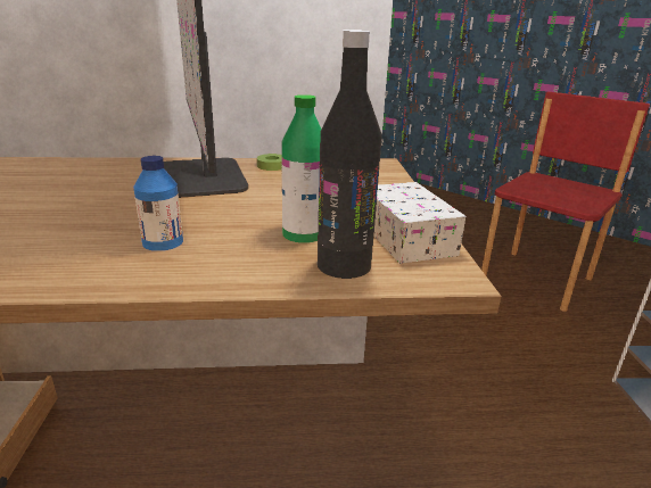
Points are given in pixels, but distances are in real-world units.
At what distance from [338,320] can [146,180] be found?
111.7cm

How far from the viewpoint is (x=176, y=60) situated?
1.262m

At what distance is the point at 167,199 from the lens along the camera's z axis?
668 millimetres

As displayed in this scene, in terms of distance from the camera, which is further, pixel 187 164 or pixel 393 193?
pixel 187 164

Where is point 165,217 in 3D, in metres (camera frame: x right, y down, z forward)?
(-0.227, -0.037, 0.675)

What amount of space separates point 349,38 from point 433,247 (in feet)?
1.007

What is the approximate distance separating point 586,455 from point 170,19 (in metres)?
1.693

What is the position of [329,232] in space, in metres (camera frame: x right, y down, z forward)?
(0.005, -0.015, 0.616)

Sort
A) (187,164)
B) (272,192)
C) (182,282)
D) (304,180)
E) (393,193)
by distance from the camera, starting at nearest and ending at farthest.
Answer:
(182,282), (304,180), (393,193), (272,192), (187,164)

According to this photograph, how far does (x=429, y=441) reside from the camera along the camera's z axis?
4.759ft

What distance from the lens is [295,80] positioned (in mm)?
1308

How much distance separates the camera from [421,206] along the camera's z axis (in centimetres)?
70.6

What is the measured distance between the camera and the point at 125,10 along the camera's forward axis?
1.201m

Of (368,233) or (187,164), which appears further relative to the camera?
(187,164)

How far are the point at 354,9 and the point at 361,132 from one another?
839 millimetres

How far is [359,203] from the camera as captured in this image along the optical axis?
1.942ft

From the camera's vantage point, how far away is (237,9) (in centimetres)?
122.1
